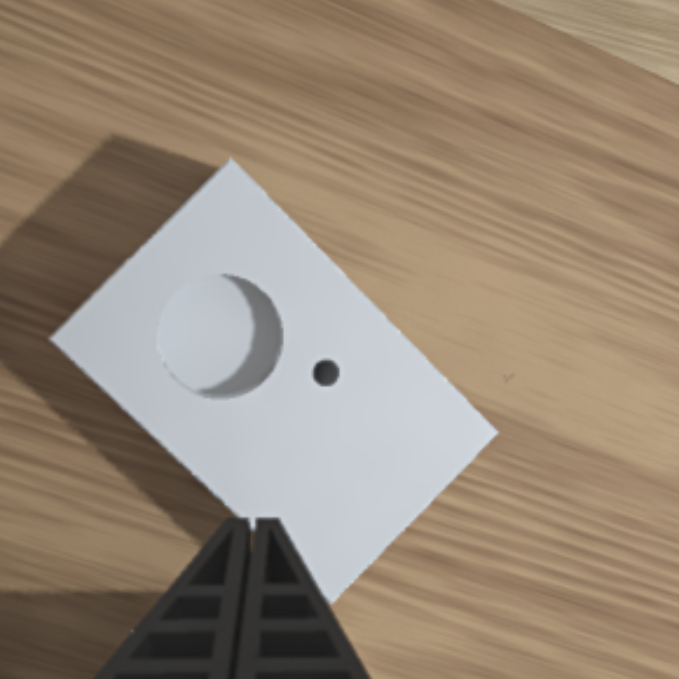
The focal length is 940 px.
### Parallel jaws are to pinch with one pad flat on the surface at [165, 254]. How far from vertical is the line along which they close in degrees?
0°

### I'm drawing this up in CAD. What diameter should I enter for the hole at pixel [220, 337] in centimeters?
2.8 centimetres

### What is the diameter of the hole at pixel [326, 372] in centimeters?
0.6 centimetres

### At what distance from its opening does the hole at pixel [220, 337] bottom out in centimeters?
0.7 centimetres

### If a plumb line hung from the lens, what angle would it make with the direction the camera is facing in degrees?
11°

